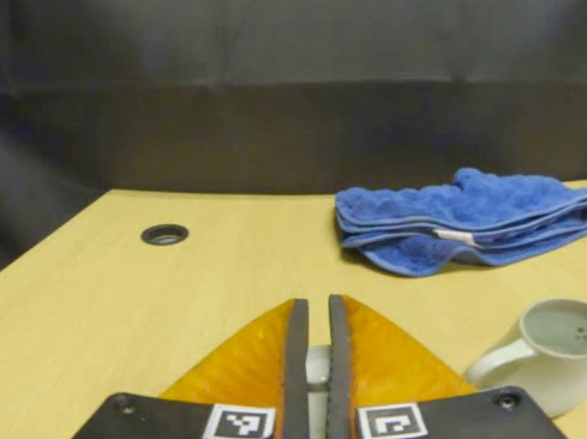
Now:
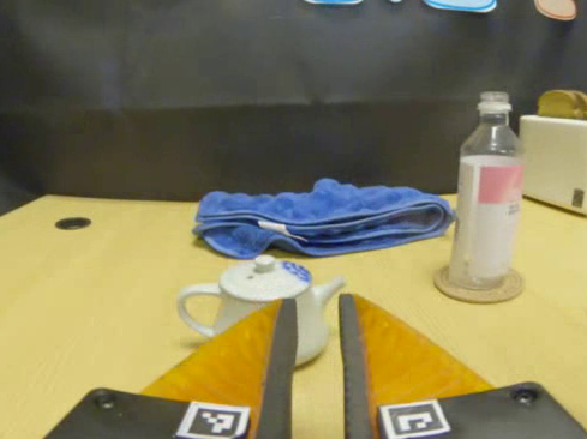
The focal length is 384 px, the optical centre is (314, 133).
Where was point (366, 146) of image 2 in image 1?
[503, 132]
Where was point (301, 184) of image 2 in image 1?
[439, 175]
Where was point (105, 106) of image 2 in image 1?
[197, 80]
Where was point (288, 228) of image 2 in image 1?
[473, 236]
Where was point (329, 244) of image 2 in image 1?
[503, 249]
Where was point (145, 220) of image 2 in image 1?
[258, 226]
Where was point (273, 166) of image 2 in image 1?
[405, 153]
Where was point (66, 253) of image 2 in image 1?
[178, 283]
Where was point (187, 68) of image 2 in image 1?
[308, 36]
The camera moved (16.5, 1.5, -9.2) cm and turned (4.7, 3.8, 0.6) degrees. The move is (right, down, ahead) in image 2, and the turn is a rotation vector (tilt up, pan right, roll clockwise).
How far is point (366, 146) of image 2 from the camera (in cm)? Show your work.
Same point in image 1: (503, 132)
Lens distortion: too large to triangulate
Estimated depth: about 65.0 cm
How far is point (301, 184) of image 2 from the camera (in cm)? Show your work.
Same point in image 1: (439, 175)
Lens distortion: too large to triangulate
Estimated depth: about 65.0 cm
